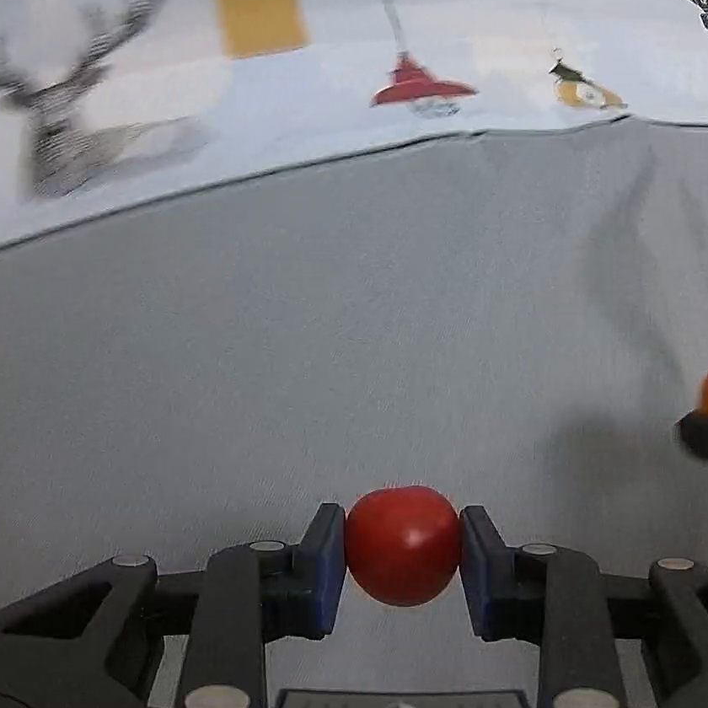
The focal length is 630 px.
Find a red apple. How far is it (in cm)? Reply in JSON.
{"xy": [402, 544], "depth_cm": 13.0}
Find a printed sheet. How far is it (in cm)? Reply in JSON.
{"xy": [507, 15], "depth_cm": 44.8}
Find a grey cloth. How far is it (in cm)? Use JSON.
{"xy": [255, 395], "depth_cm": 27.2}
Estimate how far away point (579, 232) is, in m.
0.35
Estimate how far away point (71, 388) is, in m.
0.26
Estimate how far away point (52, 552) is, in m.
0.22
